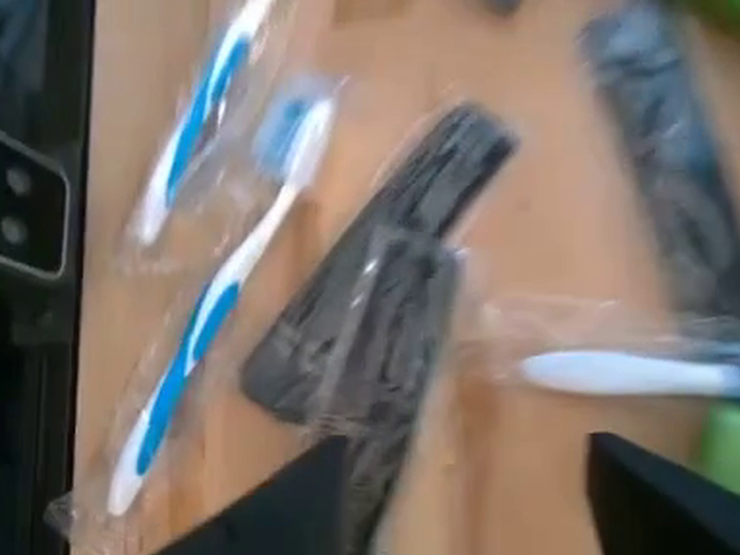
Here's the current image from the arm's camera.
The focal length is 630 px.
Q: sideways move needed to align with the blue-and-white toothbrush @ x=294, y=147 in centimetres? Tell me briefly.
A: 5cm left, approximately.
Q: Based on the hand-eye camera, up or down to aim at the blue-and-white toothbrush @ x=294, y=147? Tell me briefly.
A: Direction: up.
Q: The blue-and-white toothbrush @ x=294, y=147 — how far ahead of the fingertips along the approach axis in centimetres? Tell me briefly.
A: 13cm from the fingertips.
